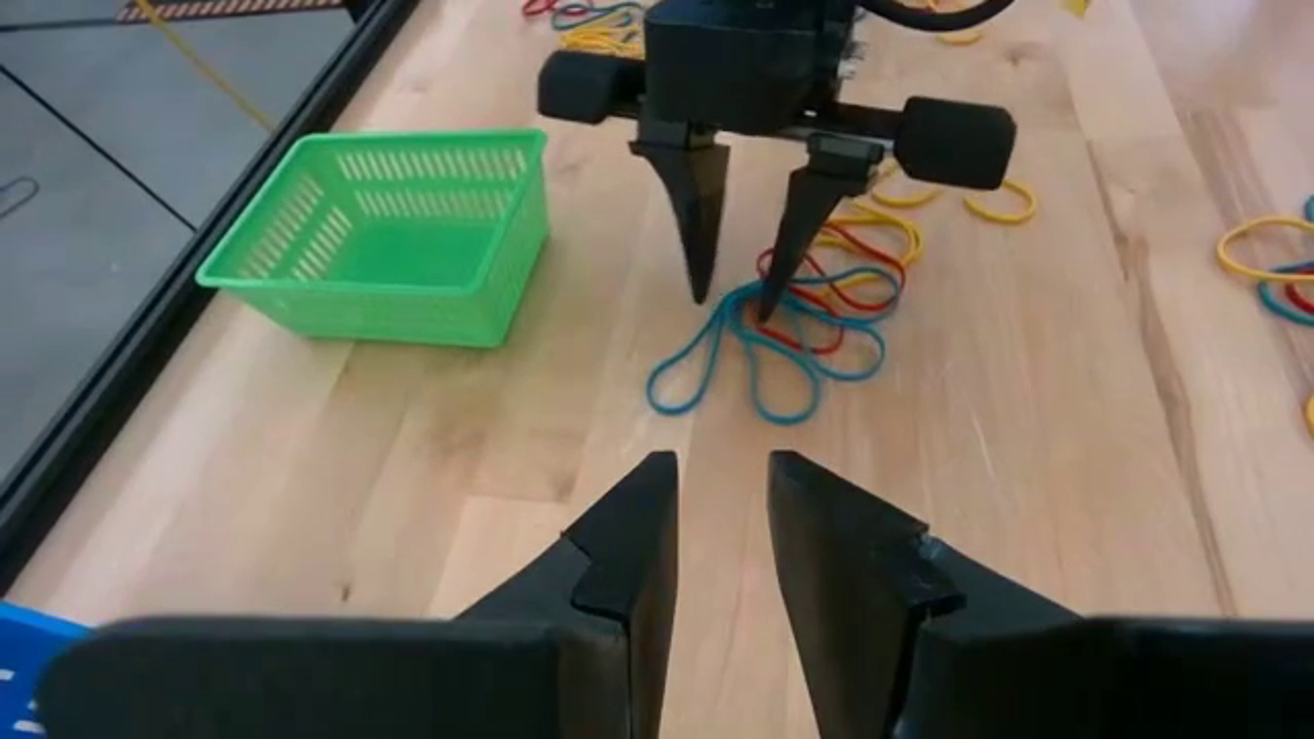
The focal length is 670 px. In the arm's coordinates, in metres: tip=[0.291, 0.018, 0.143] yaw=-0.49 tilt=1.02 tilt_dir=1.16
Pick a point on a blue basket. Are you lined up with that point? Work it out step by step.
Blue basket: pixel (37, 635)
Spot straight below the gripper: (755, 699)
Gap right in the picture ≈ -0.242 m
Gap up in the picture ≈ 0.018 m
Picture right, in the arm's axes = (cos(yaw), sin(yaw)) = (cos(-0.49), sin(-0.49)) = (0.882, -0.471)
Picture up, in the arm's axes = (-sin(yaw), cos(yaw)) = (0.471, 0.882)
Move = gap right × picture right + gap up × picture up = -0.242 × (0.882, -0.471) + 0.018 × (0.471, 0.882) = (-0.205, 0.130) m
Target = tip + move = (0.291, 0.018) + (-0.205, 0.130) = (0.086, 0.148) m
Length of the move = √((-0.205)² + 0.130²) = 0.243 m
Lined up (within 0.02 m)? 0.243 ≥ 0.02, so no
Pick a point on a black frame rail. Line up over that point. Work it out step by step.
Black frame rail: pixel (48, 475)
Spot straight below the gripper: (755, 699)
Gap right in the picture ≈ -0.324 m
Gap up in the picture ≈ 0.104 m
Picture right, in the arm's axes = (cos(yaw), sin(yaw)) = (cos(-0.49), sin(-0.49)) = (0.882, -0.471)
Picture up, in the arm's axes = (-sin(yaw), cos(yaw)) = (0.471, 0.882)
Move = gap right × picture right + gap up × picture up = -0.324 × (0.882, -0.471) + 0.104 × (0.471, 0.882) = (-0.237, 0.244) m
Target = tip + move = (0.291, 0.018) + (-0.237, 0.244) = (0.054, 0.262) m
Length of the move = √((-0.237)² + 0.244²) = 0.340 m
Lined up before the move (within 0.02 m)? 0.340 ≥ 0.02, so no
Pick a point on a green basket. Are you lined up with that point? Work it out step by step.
Green basket: pixel (380, 245)
Spot straight below the gripper: (755, 699)
Gap right in the picture ≈ -0.198 m
Gap up in the picture ≈ 0.249 m
Picture right, in the arm's axes = (cos(yaw), sin(yaw)) = (cos(-0.49), sin(-0.49)) = (0.882, -0.471)
Picture up, in the arm's axes = (-sin(yaw), cos(yaw)) = (0.471, 0.882)
Move = gap right × picture right + gap up × picture up = -0.198 × (0.882, -0.471) + 0.249 × (0.471, 0.882) = (-0.057, 0.313) m
Target = tip + move = (0.291, 0.018) + (-0.057, 0.313) = (0.234, 0.331) m
Length of the move = √((-0.057)² + 0.313²) = 0.318 m
Lined up (within 0.02 m)? 0.318 ≥ 0.02, so no
